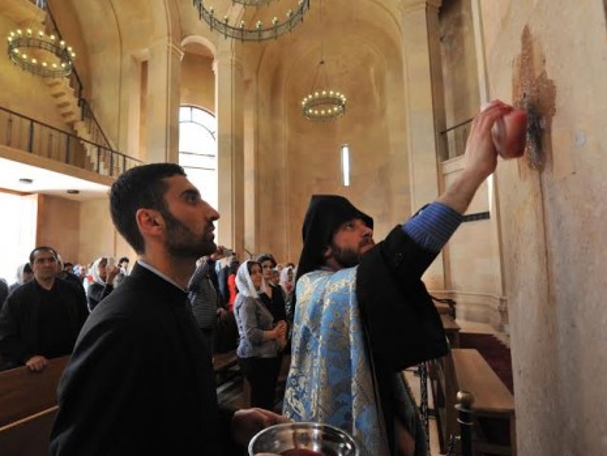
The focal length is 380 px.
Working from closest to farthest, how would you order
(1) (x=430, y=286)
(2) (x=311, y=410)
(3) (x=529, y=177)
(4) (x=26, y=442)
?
(3) (x=529, y=177), (2) (x=311, y=410), (4) (x=26, y=442), (1) (x=430, y=286)

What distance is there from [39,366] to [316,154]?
17784 mm

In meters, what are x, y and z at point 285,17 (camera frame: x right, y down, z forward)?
(-0.78, -8.60, 15.68)

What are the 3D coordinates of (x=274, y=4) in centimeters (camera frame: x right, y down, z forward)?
(-113, -856, 1468)

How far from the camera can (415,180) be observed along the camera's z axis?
1095 centimetres

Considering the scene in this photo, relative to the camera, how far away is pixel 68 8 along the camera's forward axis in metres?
13.8

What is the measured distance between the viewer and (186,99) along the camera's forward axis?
58.9 ft

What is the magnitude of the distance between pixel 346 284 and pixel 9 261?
553 inches

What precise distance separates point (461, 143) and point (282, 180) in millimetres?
8653

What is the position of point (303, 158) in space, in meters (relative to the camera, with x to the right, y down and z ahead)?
(-0.04, -3.52, 19.52)

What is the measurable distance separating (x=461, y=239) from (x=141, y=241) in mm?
10172

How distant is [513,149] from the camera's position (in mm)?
1050

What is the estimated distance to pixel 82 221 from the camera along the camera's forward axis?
12904mm

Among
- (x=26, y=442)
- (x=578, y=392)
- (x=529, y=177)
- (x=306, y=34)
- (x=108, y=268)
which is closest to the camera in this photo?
(x=578, y=392)

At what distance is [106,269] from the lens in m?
5.68

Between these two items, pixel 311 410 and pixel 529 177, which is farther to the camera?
pixel 311 410

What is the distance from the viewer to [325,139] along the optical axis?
1992cm

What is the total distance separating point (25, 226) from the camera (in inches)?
461

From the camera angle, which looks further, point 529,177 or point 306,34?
point 306,34

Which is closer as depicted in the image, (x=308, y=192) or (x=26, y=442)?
(x=26, y=442)

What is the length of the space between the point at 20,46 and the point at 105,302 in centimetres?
1254

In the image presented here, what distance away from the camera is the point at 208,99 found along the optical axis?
60.6 feet

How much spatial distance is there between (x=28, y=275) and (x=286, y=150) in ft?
46.6
